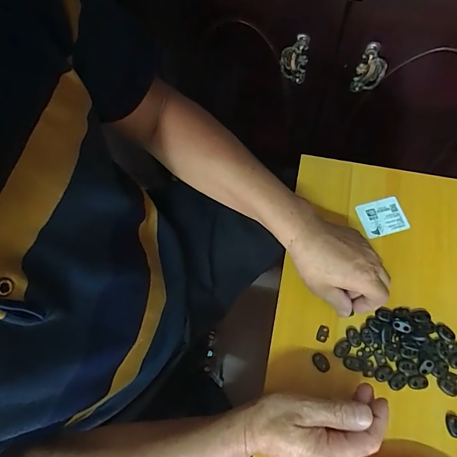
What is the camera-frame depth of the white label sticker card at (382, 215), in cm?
48.2
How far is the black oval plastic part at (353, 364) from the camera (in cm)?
41.2
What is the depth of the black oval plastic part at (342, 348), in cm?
41.8
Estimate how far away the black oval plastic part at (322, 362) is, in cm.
41.3
